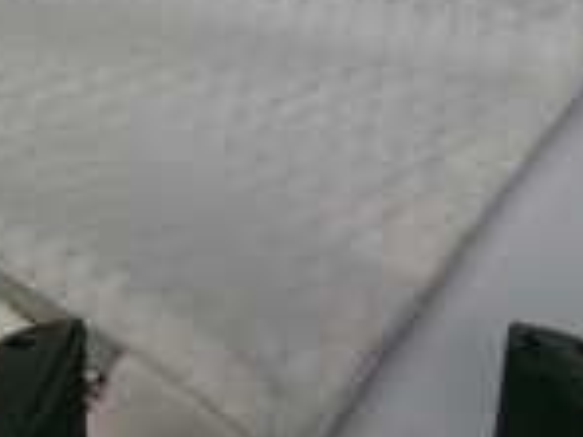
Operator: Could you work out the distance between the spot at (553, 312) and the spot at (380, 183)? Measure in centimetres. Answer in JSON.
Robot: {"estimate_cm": 3.6}
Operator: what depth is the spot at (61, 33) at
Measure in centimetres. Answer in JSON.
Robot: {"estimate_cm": 17.9}
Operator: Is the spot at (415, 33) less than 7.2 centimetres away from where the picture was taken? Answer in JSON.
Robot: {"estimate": false}
